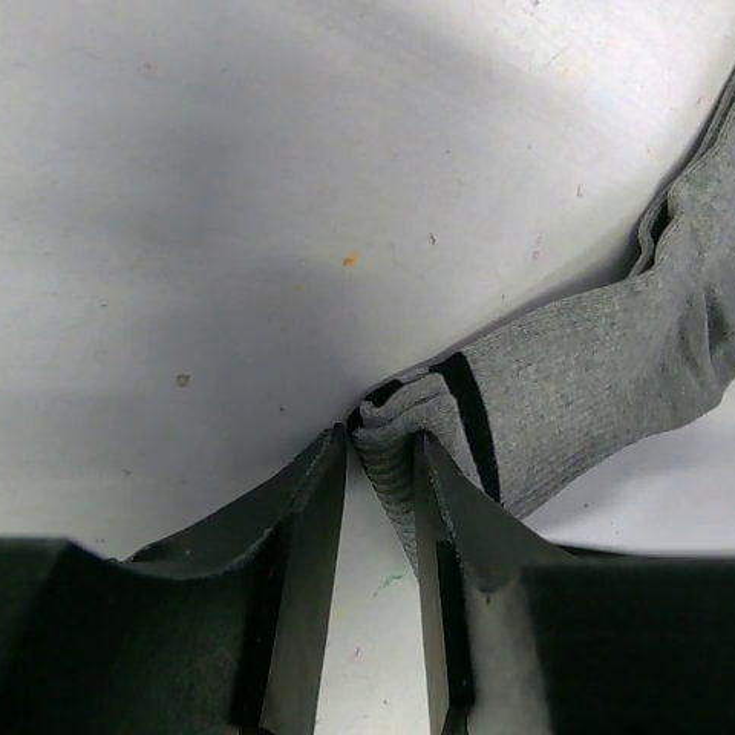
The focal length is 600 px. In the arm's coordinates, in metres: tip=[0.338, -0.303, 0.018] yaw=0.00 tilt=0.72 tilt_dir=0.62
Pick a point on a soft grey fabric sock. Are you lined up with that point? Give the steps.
Soft grey fabric sock: pixel (611, 366)
Spot straight below the gripper: (376, 442)
Offset right in the picture ~ 0.088 m
Offset up in the picture ~ -0.003 m
Picture right, in the arm's axes = (cos(yaw), sin(yaw)) = (cos(0.00), sin(0.00)) = (1.000, 0.000)
Picture up, in the arm's axes = (-sin(yaw), cos(yaw)) = (0.000, 1.000)
Move = offset right * picture right + offset up * picture up = 0.088 * (1.000, 0.000) + (-0.003) * (0.000, 1.000) = (0.088, -0.003) m
Goal = tip + move = (0.338, -0.303) + (0.088, -0.003) = (0.426, -0.306) m
Length of the move = sqrt(0.088**2 + (-0.003)**2) = 0.088 m
Lined up (within 0.02 m)? 0.088 >= 0.02, so no
